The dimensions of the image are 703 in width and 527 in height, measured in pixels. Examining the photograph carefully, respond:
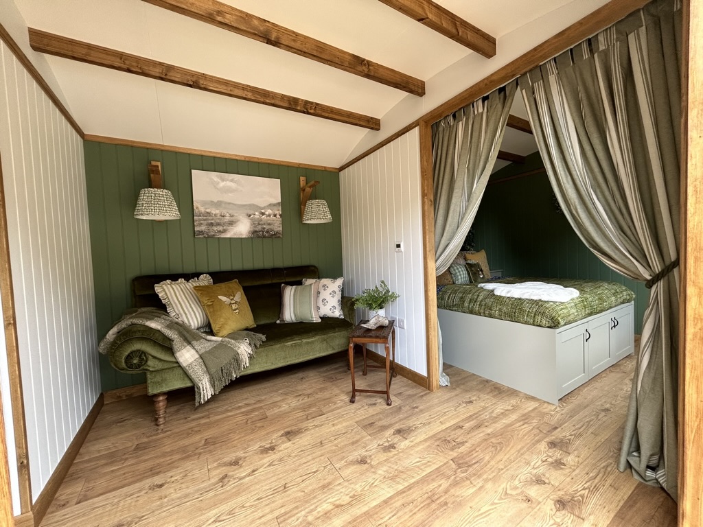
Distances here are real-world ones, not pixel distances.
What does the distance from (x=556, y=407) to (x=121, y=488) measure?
114 inches

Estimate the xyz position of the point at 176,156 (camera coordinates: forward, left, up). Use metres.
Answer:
(2.95, 1.80, 1.11)

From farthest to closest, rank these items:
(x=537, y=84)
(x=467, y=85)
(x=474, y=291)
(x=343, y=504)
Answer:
1. (x=474, y=291)
2. (x=467, y=85)
3. (x=537, y=84)
4. (x=343, y=504)

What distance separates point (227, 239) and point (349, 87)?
2009 mm

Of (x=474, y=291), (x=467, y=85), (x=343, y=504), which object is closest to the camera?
(x=343, y=504)

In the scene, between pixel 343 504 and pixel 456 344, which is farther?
pixel 456 344

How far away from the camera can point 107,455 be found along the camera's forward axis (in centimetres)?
184

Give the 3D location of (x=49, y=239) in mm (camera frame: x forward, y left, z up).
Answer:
(1748, 1842, 145)

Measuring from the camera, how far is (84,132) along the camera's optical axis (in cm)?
253

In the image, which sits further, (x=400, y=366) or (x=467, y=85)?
(x=400, y=366)

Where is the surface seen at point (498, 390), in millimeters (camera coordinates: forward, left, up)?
(2484, -1272, -1099)

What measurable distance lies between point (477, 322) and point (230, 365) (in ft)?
7.40

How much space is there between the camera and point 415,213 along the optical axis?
2.63m

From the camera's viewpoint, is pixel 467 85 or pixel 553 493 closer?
pixel 553 493

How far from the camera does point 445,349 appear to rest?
10.3 feet

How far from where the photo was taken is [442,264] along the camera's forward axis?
2639 mm

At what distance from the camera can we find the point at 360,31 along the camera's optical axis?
1.97m

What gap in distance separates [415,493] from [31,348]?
82.3 inches

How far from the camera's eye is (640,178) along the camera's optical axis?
1414 mm

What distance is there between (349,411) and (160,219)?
2.40m

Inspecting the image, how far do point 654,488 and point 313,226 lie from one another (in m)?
3.47

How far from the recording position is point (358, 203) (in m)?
3.52

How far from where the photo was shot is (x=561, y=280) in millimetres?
3363
